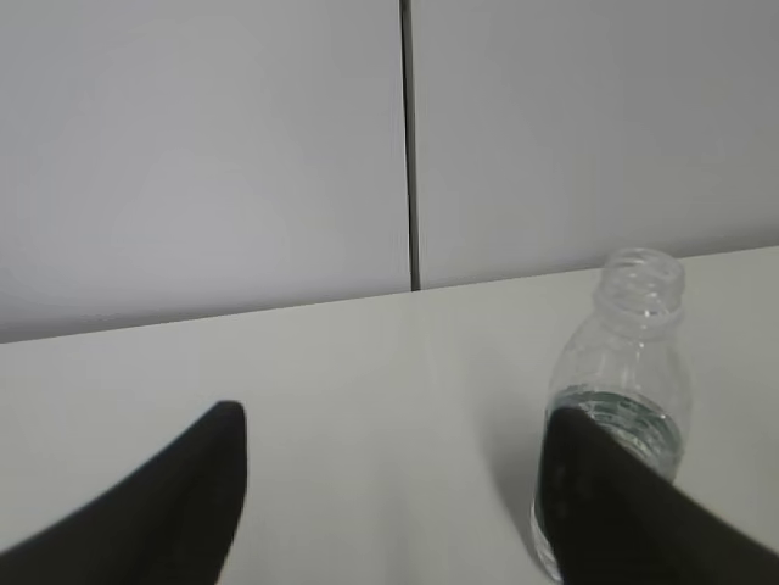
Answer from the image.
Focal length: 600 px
(1) how far ahead of the gripper tips is the bottle at pixel (623, 395) along its axis
(a) 11.1 cm
(b) 22.5 cm
Solution: a
(2) How far should you strafe to line up with the bottle at pixel (623, 395)?
(a) 9.3 cm to the left
(b) 9.3 cm to the right
Solution: b
